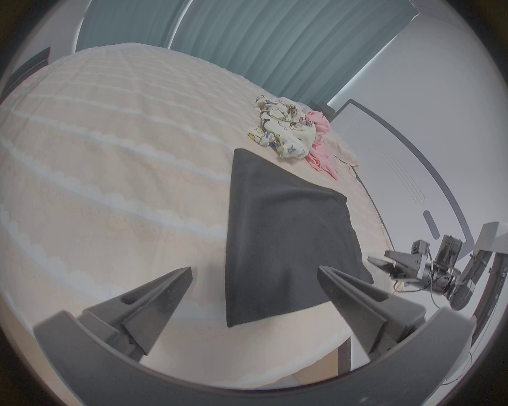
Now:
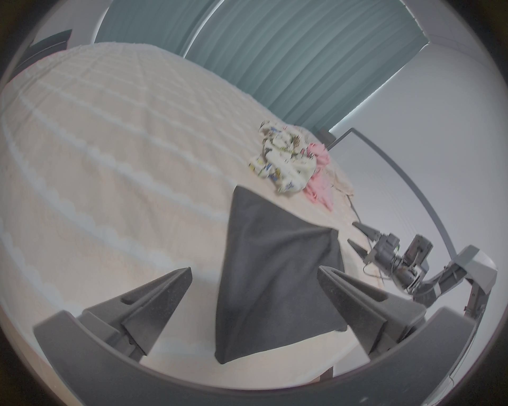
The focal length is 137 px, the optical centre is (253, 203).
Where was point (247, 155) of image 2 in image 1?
[245, 126]
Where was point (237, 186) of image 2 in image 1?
[237, 148]
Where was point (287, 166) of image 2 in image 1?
[287, 132]
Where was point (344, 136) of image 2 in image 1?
[343, 108]
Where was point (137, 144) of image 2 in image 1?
[137, 122]
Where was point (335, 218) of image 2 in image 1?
[341, 186]
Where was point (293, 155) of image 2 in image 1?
[291, 124]
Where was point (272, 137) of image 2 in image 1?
[269, 109]
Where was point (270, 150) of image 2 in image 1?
[268, 120]
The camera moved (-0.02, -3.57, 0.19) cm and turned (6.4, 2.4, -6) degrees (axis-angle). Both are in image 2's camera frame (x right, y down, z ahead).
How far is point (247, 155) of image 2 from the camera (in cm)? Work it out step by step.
In image 1: (245, 126)
Lens distortion: too large to triangulate
Depth ≈ 32.1 cm
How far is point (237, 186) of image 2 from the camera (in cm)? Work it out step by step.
In image 1: (237, 148)
Lens distortion: small
Corrected for the turn = (237, 148) rotated by (-6.4, -2.4, 6) degrees = (237, 163)
Shift in y = 163 − 186 = -23 px
Pixels from centre = 163 − 203 = -40 px
Depth = (focal length × move down − pixels from centre × move ahead) / shift = (137 × (-3.57) − (-40) × 0.19) / (-23) = (-489.09 − (-7.6)) / (-23) = -481.49 / (-23) = 20.9 cm
